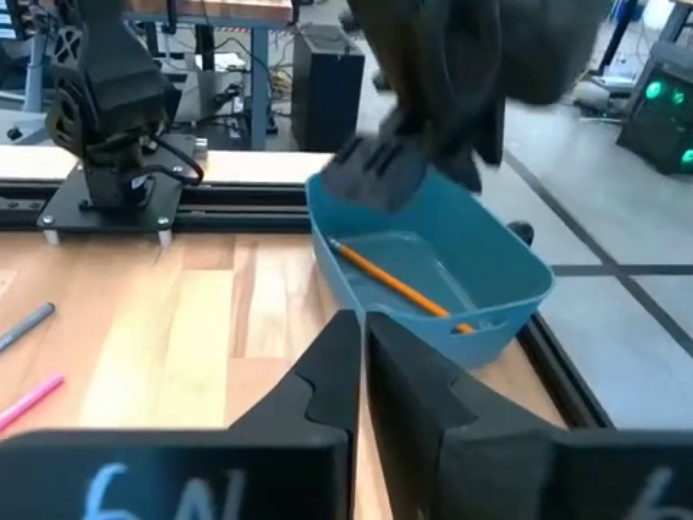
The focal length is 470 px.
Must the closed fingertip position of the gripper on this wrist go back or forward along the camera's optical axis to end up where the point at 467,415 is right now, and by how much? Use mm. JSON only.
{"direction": "back", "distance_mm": 47}

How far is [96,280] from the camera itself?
40.1 cm

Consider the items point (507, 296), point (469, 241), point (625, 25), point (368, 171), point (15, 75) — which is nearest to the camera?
point (368, 171)

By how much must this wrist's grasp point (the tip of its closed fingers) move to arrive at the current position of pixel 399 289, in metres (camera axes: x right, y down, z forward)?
(0.043, 0.009, 0.321)

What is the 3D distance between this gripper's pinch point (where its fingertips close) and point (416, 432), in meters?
0.04

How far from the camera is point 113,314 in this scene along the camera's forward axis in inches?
14.71

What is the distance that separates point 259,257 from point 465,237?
0.644 feet

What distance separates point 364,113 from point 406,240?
106.46 inches

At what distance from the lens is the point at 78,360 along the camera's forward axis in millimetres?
334

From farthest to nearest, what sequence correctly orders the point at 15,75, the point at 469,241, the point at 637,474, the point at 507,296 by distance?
the point at 15,75 → the point at 469,241 → the point at 507,296 → the point at 637,474

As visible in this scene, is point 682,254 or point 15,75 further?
point 682,254

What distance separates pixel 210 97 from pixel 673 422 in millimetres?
2505

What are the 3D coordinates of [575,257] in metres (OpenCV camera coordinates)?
(0.981, -0.010, 2.068)

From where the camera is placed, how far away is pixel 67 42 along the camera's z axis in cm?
36.3

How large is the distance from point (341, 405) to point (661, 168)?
3.39m

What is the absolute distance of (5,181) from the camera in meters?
0.47

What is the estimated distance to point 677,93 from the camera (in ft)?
9.05

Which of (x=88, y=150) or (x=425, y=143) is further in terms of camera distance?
(x=88, y=150)

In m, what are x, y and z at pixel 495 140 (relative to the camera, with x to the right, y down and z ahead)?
(0.100, -0.080, 0.319)

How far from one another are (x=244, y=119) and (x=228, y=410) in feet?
7.10

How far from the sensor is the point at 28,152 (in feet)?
1.85

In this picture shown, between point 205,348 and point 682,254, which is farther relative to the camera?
point 682,254

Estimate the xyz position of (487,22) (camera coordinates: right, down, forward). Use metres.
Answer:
(0.065, -0.110, 0.219)

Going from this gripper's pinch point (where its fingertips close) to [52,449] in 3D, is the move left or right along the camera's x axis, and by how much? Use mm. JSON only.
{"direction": "left", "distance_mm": 26}

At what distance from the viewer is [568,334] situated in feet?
5.53

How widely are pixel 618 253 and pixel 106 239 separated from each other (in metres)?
2.21

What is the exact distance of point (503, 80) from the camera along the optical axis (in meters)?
0.24
